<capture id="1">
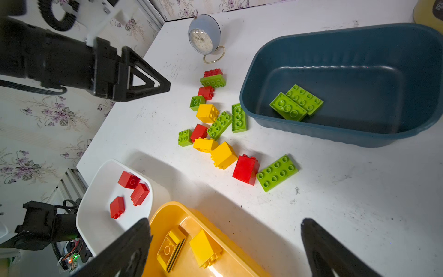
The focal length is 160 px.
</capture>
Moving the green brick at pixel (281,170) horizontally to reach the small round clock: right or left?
Left
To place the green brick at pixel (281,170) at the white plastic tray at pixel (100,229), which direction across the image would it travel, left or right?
Left
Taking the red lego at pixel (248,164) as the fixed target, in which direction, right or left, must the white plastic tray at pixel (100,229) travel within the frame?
Right
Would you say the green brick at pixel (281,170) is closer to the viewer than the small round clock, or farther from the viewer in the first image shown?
Closer
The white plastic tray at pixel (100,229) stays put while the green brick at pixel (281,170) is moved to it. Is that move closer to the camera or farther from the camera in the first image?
Farther
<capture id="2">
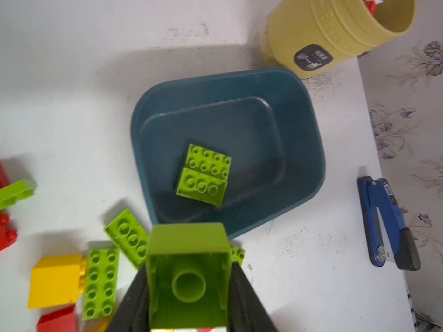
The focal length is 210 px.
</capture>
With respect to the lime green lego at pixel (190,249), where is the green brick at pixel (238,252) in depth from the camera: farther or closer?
Farther
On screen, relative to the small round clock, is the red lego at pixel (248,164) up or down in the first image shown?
Down
